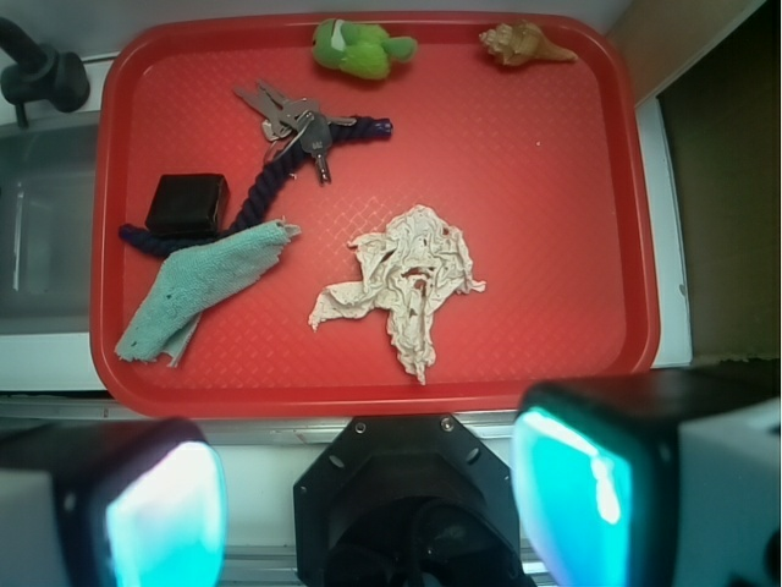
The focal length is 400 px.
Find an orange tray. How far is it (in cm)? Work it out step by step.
Pixel: (522, 155)
Endpoints: (94, 222), (646, 205)
Size in the image = √((646 - 94)² + (222 - 205)²) = 552 px
True size ≈ 44.5 cm
Depth = focal length · true size / size in the image = 400 · 44.5 / 552 = 32.2 cm
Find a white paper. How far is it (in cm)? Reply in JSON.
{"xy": [417, 263], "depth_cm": 31.5}
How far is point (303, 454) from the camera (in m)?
0.314
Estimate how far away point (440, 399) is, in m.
0.296
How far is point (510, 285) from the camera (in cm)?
32.2
